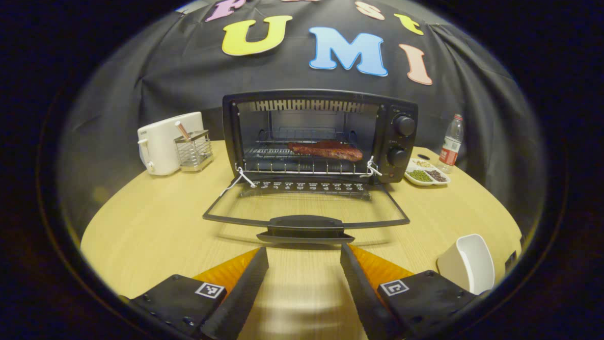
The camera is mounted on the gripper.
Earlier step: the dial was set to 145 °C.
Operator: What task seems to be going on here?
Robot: Cooking food in an oven
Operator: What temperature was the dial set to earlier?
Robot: 145 °C
Operator: What's the camera depth reading for the white toaster near x=165, y=141? Tell me briefly.
Robot: The depth is 12.4 inches.
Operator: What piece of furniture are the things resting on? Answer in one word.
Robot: Table
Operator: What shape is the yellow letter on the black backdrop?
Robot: It is shaped like a capital U.
